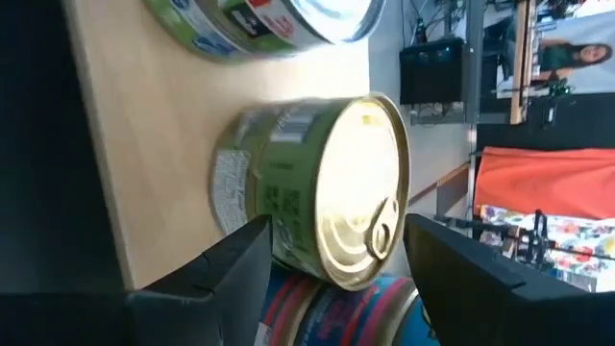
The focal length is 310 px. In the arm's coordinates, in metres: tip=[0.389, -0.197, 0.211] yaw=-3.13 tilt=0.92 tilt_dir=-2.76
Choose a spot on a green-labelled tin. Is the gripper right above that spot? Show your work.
Green-labelled tin: pixel (307, 201)
Going straight down, the gripper lands at: (305, 219)
Error right in the picture ≈ 0.000 m
Error up in the picture ≈ 0.007 m
Picture right, in the arm's axes = (cos(yaw), sin(yaw)) = (cos(-3.13), sin(-3.13)) = (-1.000, -0.012)
Picture up, in the arm's axes = (-sin(yaw), cos(yaw)) = (0.012, -1.000)
Move = error right · picture right + error up · picture up = 0.000 · (-1.000, -0.012) + 0.007 · (0.012, -1.000) = (0.000, -0.007) m
New position = tip + move = (0.389, -0.197) + (0.000, -0.007) = (0.389, -0.204) m
Distance to move = √(0.000² + (-0.007)²) = 0.007 m
Lined up (within 0.02 m)? 0.007 < 0.02, so yes
